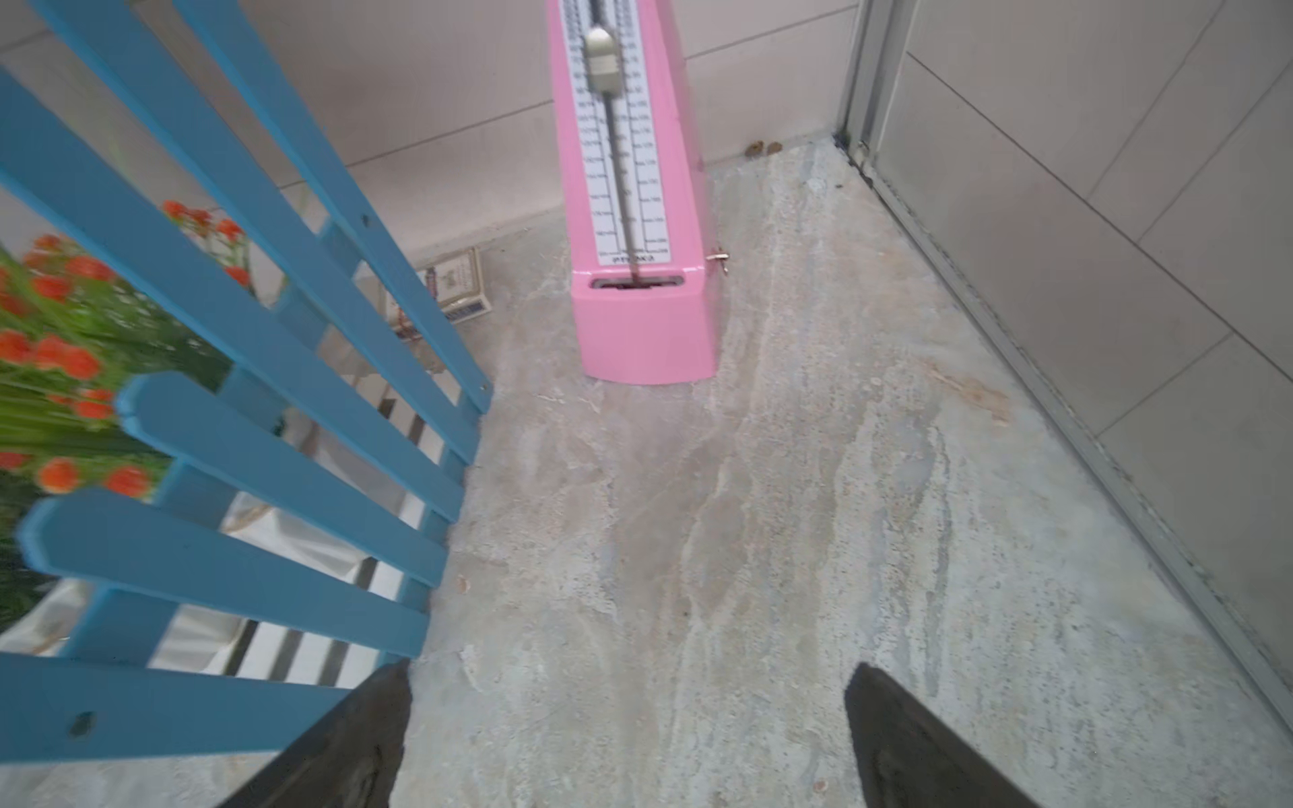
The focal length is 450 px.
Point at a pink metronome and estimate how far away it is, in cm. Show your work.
Pixel: (637, 209)
Opposite edges: (564, 196), (701, 183)
Size in pixels = √((701 − 564)² + (196 − 183)²) = 138 px
True size ≈ 7.1 cm
Distance from the camera = focal length × true size / size in pixels = 450 × 7.1 / 138 = 23.2 cm
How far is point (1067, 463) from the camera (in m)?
0.24
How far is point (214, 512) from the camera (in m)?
0.15
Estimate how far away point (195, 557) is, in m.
0.14
